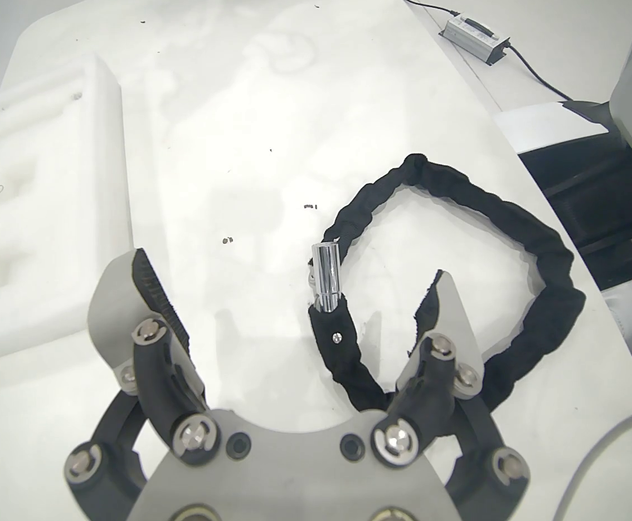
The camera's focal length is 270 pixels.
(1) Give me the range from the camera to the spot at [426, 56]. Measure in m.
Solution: 0.309
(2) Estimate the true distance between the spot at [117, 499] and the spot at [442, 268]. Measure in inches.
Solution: 9.0
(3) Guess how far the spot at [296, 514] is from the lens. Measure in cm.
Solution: 4.7
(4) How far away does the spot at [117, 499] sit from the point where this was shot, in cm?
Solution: 5.4
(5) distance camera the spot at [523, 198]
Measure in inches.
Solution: 9.6
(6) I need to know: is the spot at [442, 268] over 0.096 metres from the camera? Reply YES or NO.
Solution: YES.
